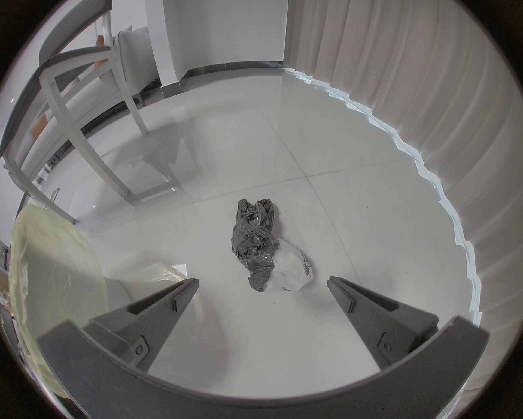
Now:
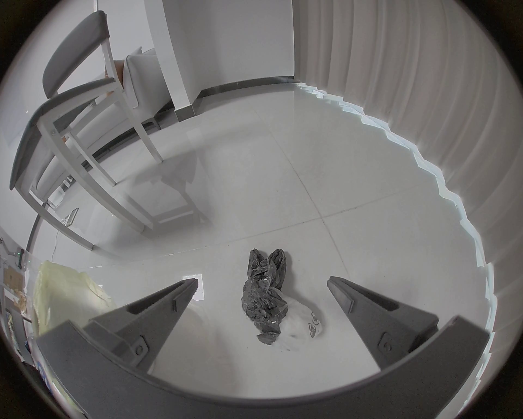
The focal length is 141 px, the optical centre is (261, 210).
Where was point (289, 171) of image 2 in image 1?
[275, 138]
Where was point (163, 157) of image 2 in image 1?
[148, 128]
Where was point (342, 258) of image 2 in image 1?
[327, 211]
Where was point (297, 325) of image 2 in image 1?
[290, 259]
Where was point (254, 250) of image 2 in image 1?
[243, 200]
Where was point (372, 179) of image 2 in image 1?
[352, 151]
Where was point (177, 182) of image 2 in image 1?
[163, 149]
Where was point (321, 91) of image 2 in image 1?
[308, 77]
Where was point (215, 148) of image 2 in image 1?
[203, 119]
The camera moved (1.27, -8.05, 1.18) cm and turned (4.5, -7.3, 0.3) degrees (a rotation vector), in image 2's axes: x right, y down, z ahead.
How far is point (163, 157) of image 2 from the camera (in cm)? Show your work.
In image 1: (148, 128)
Lens distortion: too large to triangulate
Depth: about 60.1 cm
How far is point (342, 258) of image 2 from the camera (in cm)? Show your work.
In image 1: (327, 211)
Lens distortion: too large to triangulate
Depth: about 27.6 cm
